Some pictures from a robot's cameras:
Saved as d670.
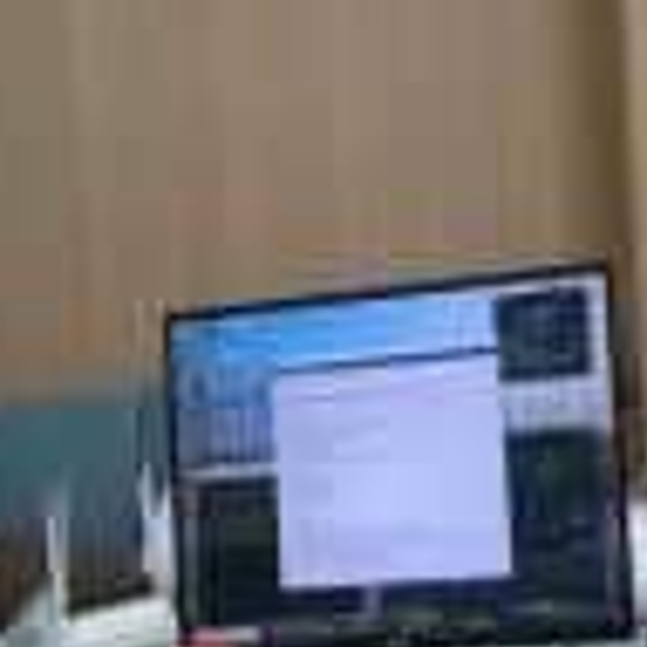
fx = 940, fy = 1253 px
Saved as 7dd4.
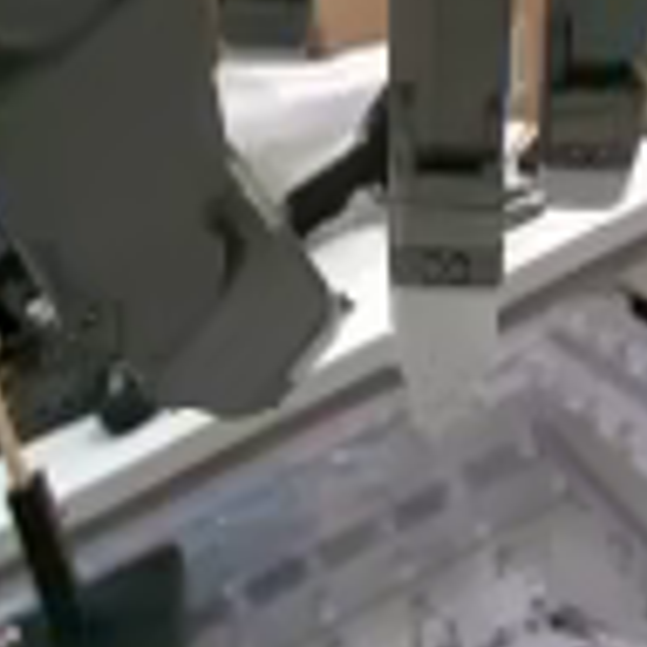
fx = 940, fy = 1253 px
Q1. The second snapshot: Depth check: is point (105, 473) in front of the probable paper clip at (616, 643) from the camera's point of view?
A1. No

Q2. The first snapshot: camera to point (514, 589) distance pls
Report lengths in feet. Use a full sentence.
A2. Relative to the camera, point (514, 589) sits at a depth of 3.5 feet.

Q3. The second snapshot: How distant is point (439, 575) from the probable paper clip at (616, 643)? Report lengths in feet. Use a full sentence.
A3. The distance separating the probable paper clip at (616, 643) and point (439, 575) is roughly 0.2 feet.

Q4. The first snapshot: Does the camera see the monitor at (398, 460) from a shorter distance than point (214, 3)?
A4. Yes

